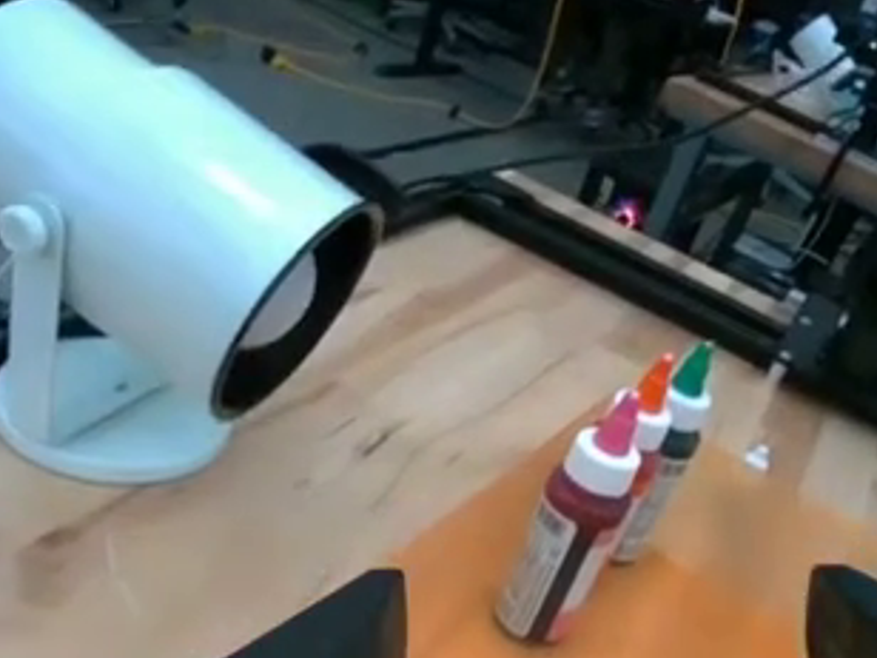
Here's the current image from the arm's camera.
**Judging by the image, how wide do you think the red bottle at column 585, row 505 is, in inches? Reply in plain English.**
That'd be about 1.4 in.

